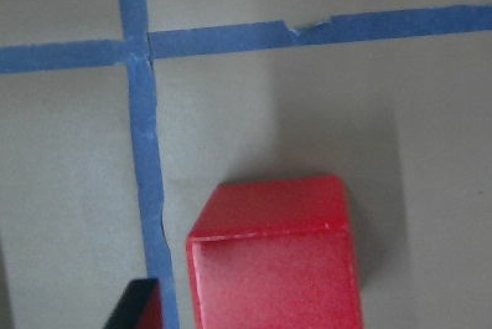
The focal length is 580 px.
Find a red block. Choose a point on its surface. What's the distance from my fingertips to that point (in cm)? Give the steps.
Where the fingertips would meet: at (329, 288), depth ≈ 16.0 cm
Red block: at (269, 247), depth ≈ 16.8 cm
Ahead = object depth − fingertip depth = 16.8 − 16.0 = 0.8 cm
Right of the fingertips ≈ -1.7 cm
Down from the fingertips ≈ -0.9 cm
Distance = √(ahead² + right² + down²) = √(0.8² + (-1.7)² + (-0.9)²) = 2.1 cm
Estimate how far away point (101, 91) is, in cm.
21.2
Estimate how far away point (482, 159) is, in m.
0.209
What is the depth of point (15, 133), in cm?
21.5
